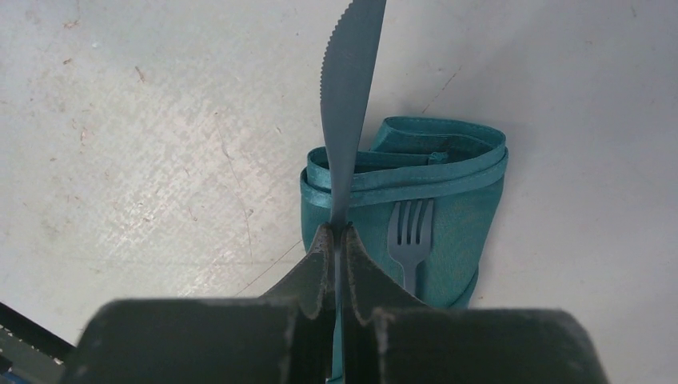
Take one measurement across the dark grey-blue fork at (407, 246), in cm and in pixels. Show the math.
True size: about 2.2 cm
Endpoints: (387, 245), (430, 248)
Size in pixels = sqrt((430 - 387)^2 + (248 - 245)^2) = 43 px
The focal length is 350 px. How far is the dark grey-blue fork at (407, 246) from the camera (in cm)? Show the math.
Distance from the camera = focal length * true size / size in pixels = 350 * 2.2 / 43 = 17.9 cm
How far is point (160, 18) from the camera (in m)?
0.155
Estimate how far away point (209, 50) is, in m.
0.159
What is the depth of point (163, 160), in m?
0.191
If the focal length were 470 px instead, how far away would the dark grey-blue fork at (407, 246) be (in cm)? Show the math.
Distance from the camera = focal length * true size / size in pixels = 470 * 2.2 / 43 = 24.0 cm
